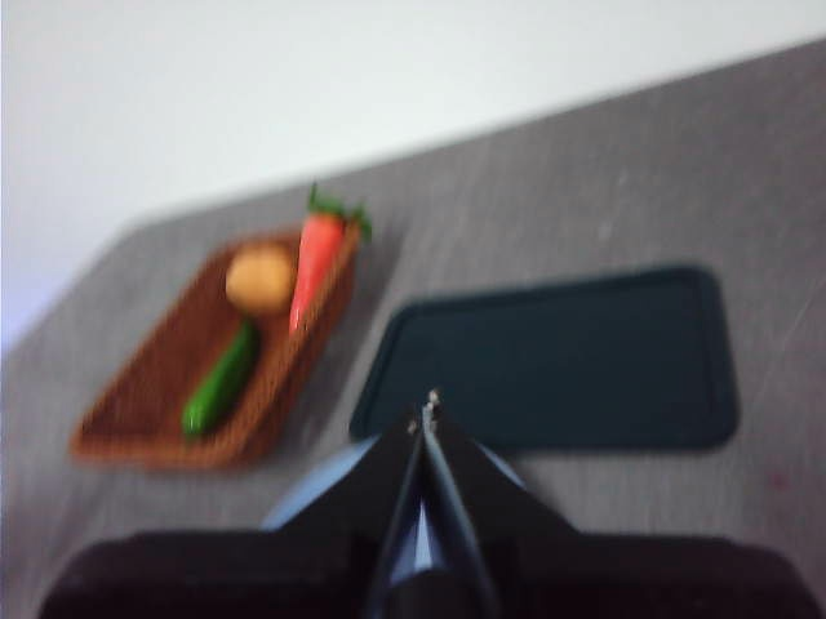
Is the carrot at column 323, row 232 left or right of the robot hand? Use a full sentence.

With the gripper as reference, the carrot at column 323, row 232 sits to the left.

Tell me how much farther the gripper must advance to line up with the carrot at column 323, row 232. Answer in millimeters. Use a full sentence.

Along the tool axis, the carrot at column 323, row 232 sits beyond the tool tip by 435 mm.

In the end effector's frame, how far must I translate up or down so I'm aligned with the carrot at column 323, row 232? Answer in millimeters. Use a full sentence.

For the arm to point straight at the carrot at column 323, row 232, its up/down shift in the gripper frame is 61 mm down.

